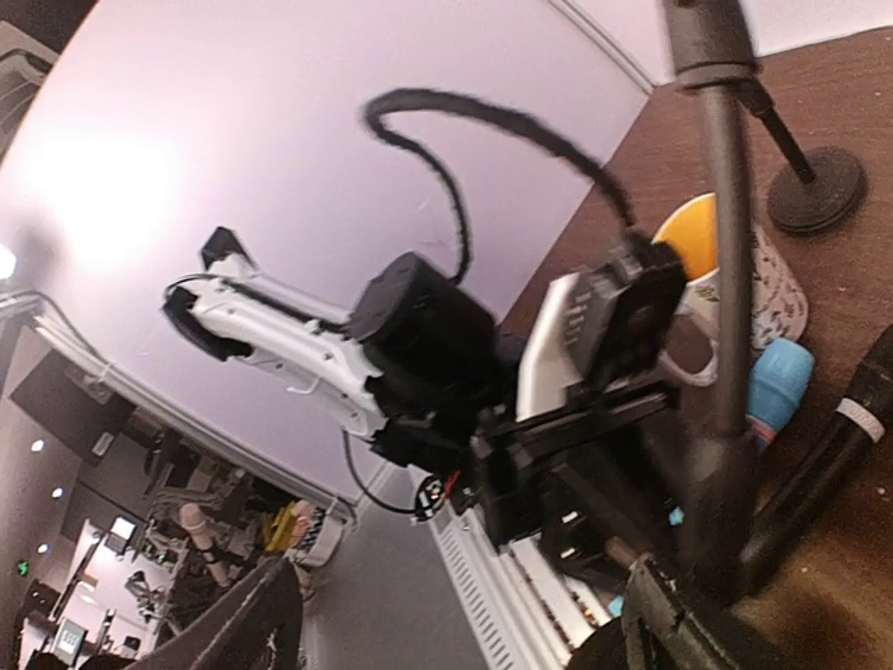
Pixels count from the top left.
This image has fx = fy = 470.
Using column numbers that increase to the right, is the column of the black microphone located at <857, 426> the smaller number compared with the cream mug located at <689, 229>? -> no
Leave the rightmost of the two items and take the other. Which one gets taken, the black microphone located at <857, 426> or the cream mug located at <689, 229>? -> the cream mug
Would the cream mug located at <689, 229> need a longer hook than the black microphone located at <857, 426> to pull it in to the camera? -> yes
